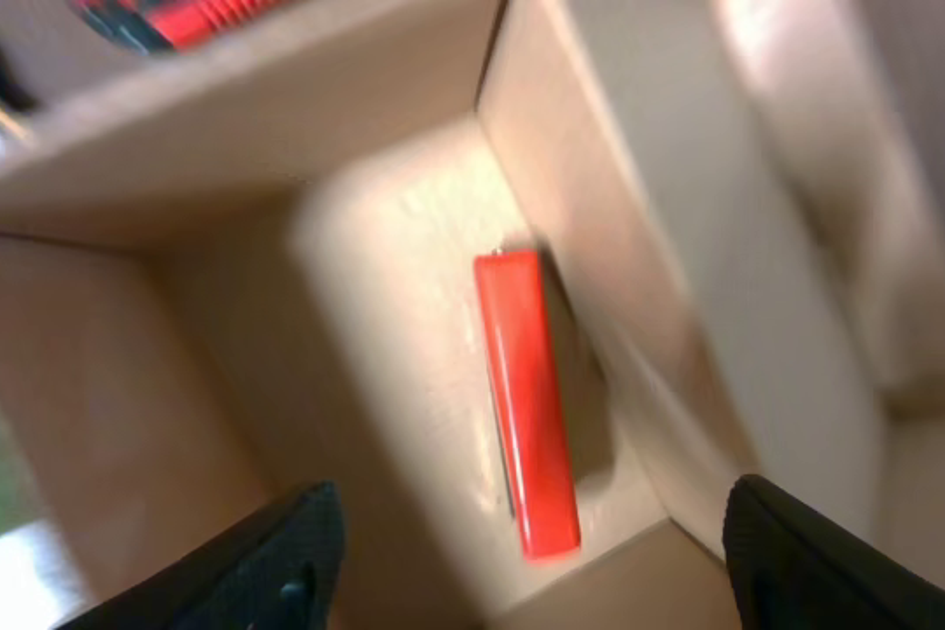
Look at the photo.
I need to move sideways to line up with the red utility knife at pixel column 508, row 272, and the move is 0.3 in to the left.
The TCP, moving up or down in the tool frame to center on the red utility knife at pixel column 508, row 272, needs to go 0.3 in up.
